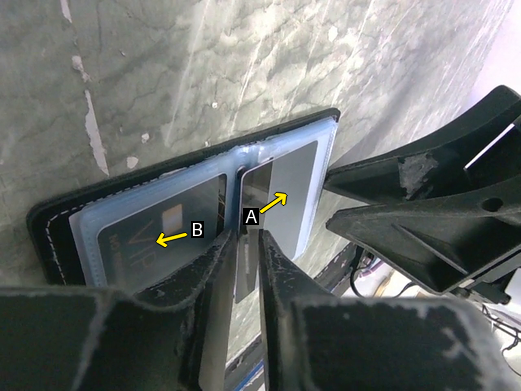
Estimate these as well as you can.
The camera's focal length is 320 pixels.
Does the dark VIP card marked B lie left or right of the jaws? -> Left
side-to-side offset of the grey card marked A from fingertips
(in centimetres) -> Right by 1 centimeter
